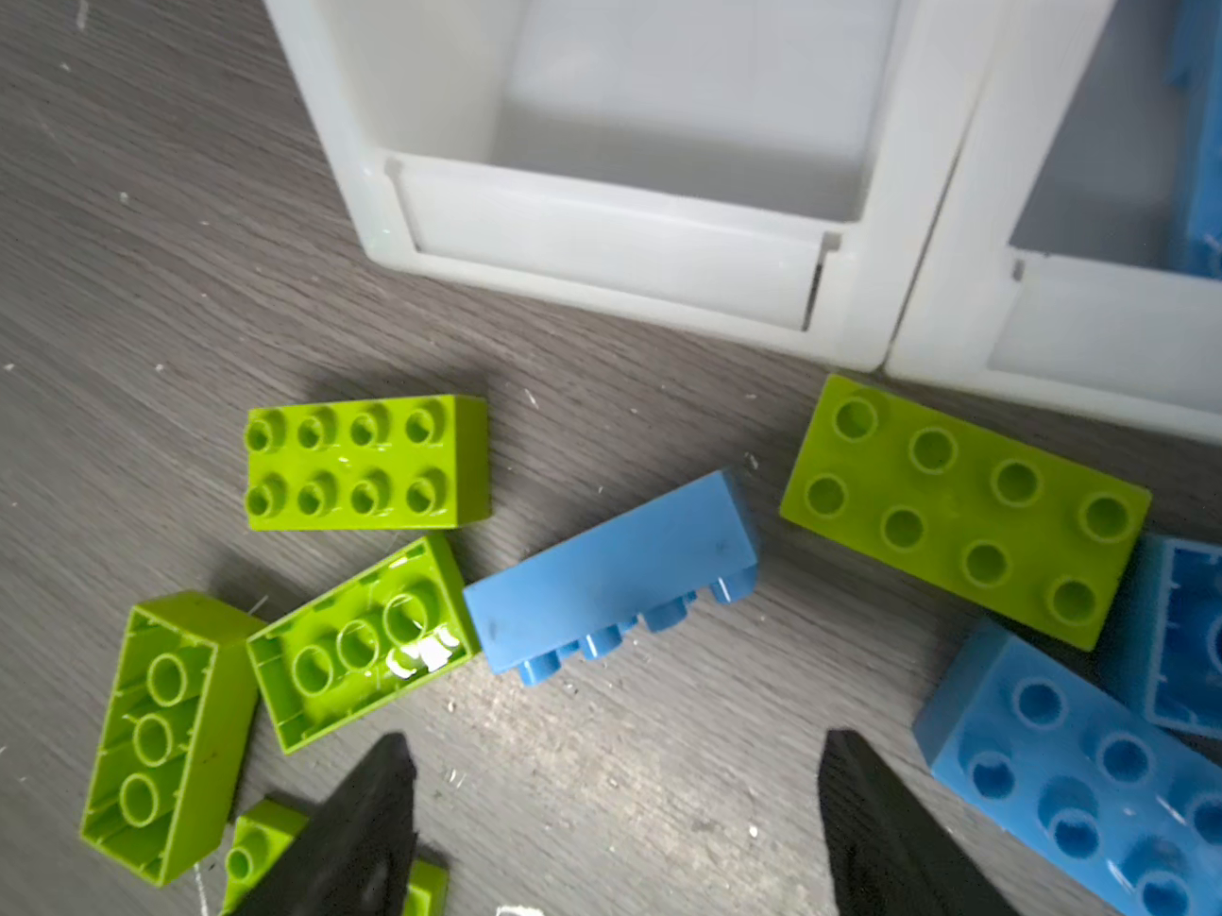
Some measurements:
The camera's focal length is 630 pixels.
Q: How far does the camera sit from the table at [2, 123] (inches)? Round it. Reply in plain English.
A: From the lens, the table at [2, 123] is about 9 in away.
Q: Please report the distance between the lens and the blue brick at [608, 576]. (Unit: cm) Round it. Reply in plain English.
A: The depth of the blue brick at [608, 576] is 13 cm.
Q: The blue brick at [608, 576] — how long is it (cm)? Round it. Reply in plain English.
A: The physical length of the blue brick at [608, 576] comes to roughly 6 cm.
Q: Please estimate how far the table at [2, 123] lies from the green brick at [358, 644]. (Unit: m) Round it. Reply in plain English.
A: The 3D distance between the table at [2, 123] and the green brick at [358, 644] comes to 0.23 m.
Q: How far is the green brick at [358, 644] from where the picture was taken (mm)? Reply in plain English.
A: The green brick at [358, 644] has a depth from the camera of 175 mm.
